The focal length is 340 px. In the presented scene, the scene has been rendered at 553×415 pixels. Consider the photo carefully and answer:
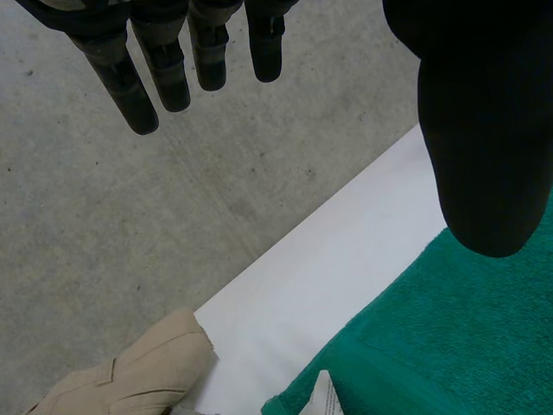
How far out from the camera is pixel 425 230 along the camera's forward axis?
15.77 inches

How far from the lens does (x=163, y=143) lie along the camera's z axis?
2.059ft

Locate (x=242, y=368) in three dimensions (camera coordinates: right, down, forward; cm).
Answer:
(-3.9, 17.5, 37.2)

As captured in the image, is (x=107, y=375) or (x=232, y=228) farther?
(x=232, y=228)

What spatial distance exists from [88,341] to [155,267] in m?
0.159

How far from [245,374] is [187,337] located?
75mm

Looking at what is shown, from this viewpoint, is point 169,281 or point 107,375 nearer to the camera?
point 107,375

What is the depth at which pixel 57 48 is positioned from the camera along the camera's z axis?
560mm

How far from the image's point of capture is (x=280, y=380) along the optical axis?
32.1cm

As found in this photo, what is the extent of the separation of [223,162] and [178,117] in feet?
0.393

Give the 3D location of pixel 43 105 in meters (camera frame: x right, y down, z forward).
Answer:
(-0.382, -0.172, 0.549)

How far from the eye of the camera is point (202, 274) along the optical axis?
0.649 m

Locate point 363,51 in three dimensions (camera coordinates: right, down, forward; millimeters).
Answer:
(213, -395, 838)

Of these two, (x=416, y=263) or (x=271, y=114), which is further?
(x=271, y=114)

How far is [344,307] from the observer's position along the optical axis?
0.363m

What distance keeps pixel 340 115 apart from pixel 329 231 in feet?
1.125

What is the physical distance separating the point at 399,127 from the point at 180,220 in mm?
604

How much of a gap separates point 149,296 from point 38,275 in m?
0.174

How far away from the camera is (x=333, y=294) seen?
39.8 cm

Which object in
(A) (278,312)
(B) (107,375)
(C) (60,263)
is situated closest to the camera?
(B) (107,375)

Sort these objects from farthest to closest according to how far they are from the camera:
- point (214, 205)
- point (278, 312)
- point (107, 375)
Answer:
point (214, 205), point (278, 312), point (107, 375)

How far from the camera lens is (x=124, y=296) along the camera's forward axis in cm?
59.0

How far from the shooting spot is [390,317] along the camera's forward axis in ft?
0.993
